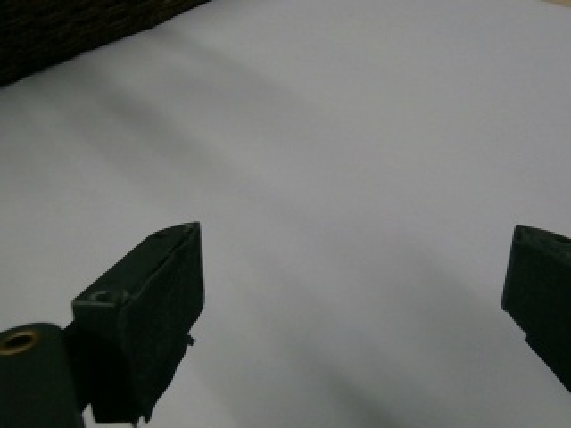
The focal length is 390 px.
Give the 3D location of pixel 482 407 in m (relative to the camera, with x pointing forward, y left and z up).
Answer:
(0.142, -0.075, -0.074)

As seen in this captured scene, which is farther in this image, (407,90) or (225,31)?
(225,31)

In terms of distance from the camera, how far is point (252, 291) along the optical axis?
0.618ft

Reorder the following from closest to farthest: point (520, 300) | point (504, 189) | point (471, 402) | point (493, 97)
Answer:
1. point (520, 300)
2. point (471, 402)
3. point (504, 189)
4. point (493, 97)

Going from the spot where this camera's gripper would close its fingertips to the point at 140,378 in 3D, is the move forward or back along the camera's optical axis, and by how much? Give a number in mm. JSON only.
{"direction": "back", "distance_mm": 41}

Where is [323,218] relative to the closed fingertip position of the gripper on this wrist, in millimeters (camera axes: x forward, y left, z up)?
(98, -4, 4)

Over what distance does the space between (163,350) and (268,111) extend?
0.733 feet

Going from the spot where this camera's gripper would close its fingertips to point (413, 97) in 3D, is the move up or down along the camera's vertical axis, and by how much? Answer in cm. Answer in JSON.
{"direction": "up", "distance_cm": 8.9}

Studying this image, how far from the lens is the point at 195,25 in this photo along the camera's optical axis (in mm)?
379

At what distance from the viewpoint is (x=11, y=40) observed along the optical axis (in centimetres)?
32.6

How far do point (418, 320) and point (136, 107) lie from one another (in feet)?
0.824

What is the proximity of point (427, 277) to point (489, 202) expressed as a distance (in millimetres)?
60

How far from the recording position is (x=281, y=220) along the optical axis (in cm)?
21.3

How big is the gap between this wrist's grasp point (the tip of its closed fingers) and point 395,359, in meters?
0.077

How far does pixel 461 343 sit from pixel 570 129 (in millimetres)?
164

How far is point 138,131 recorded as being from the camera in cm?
28.2

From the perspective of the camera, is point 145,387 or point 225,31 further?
point 225,31

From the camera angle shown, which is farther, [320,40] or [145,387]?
[320,40]

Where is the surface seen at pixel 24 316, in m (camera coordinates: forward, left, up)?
(0.198, 0.127, -0.050)

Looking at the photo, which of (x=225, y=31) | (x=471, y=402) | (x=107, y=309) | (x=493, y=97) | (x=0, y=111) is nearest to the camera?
(x=107, y=309)

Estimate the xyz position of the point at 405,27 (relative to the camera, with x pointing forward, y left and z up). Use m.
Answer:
(0.328, -0.105, 0.162)

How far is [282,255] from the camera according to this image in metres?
0.198

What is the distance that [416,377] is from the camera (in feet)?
0.500

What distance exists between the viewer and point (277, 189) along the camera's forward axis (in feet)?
0.747

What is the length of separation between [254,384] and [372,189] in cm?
11.9

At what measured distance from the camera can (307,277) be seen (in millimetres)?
189

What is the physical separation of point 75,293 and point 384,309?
6.01 inches
